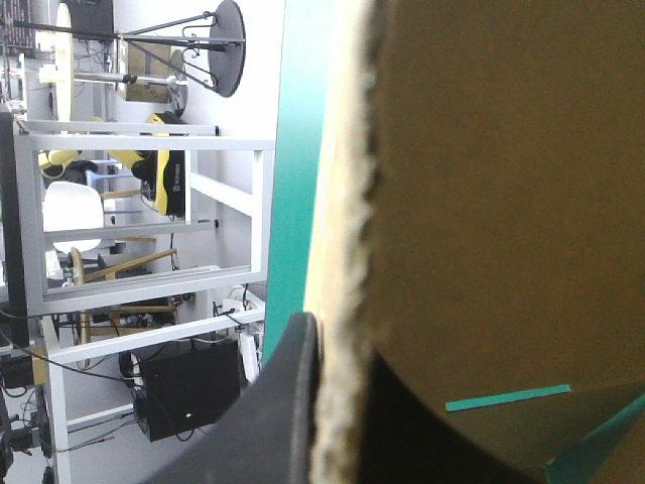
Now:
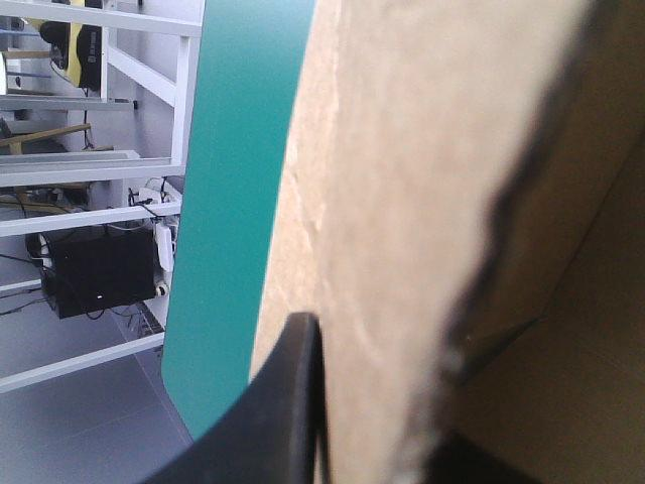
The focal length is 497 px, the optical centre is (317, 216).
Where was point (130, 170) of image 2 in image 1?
[213, 281]
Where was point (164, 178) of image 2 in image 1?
[246, 287]
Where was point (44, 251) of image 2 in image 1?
[136, 371]
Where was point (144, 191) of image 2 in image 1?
[227, 302]
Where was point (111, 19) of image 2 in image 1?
[192, 142]
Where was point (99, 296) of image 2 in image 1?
[188, 415]
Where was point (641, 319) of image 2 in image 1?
out of view
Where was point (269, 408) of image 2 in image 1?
on the gripper
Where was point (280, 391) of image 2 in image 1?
on the gripper
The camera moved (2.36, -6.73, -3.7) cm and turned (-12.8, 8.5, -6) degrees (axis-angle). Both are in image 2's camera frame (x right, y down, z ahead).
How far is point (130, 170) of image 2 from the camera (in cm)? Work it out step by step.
Same point in image 1: (213, 281)
Lens distortion: small
Without the rotation = (213, 281) rotated by (12.8, -8.5, 6) degrees = (132, 154)
Shift in y = 154 − 170 = -16 px
Pixels from centre = 154 − 216 = -62 px
Depth = (focal length × move down − pixels from centre × move ahead) / shift = (497 × (-6.73) − (-62) × (-3.7)) / (-16) = (-3344.81 − 229.4) / (-16) = -3574.21 / (-16) = 223.4 cm
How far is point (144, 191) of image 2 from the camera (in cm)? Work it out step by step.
Same point in image 1: (227, 302)
Lens distortion: small
Without the rotation = (227, 302) rotated by (12.8, -8.5, 6) degrees = (147, 177)
Shift in y = 177 − 191 = -14 px
Pixels from centre = 177 − 216 = -39 px
Depth = (focal length × move down − pixels from centre × move ahead) / shift = (497 × (-6.73) − (-39) × (-3.7)) / (-14) = (-3344.81 − 144.3) / (-14) = -3489.11 / (-14) = 249.2 cm
